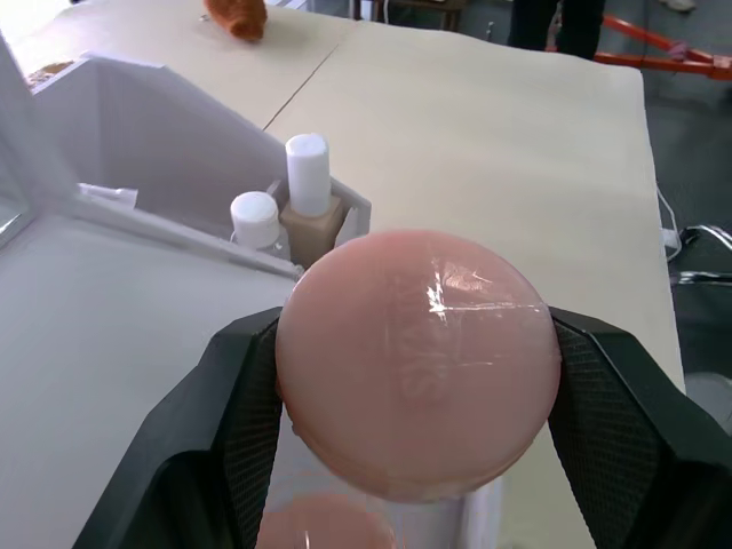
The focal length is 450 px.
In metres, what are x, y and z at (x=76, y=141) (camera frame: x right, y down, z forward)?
(-0.174, -0.078, 0.265)

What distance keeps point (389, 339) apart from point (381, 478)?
0.023 m

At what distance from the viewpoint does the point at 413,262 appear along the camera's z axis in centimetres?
8.9

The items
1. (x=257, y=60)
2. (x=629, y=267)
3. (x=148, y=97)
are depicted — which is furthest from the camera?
(x=257, y=60)

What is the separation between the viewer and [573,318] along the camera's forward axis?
3.40 inches

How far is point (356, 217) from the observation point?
0.931ft

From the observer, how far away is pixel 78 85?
0.251 m

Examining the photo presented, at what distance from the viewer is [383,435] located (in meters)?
0.075

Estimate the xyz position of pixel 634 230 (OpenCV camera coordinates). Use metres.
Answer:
(0.241, -0.037, 0.401)

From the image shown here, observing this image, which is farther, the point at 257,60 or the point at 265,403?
the point at 257,60

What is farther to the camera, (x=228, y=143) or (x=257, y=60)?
(x=257, y=60)

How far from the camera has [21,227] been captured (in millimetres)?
153

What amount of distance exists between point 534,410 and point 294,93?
1.773ft

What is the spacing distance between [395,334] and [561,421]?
34 mm

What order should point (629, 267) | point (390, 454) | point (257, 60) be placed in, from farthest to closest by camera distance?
point (257, 60)
point (629, 267)
point (390, 454)

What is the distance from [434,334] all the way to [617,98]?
0.607 m

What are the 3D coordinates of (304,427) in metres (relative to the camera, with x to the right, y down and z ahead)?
(-0.011, 0.027, 0.078)

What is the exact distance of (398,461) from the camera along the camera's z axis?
0.240 feet

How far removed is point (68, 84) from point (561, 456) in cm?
29.3

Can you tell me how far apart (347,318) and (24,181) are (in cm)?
13.0

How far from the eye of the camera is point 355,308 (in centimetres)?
8.3

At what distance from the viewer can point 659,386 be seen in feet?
0.209
